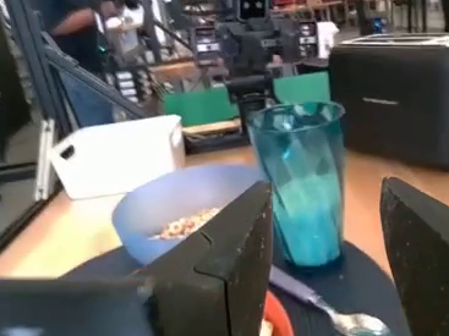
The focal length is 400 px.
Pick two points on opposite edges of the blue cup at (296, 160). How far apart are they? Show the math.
Actual span ≈ 16.2 cm
Endpoints: (296, 104), (296, 265)
Span in pixels = 265 - 104 = 161 px
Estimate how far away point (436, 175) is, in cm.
55.2
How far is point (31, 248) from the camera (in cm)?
51.5
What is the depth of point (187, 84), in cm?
208.4
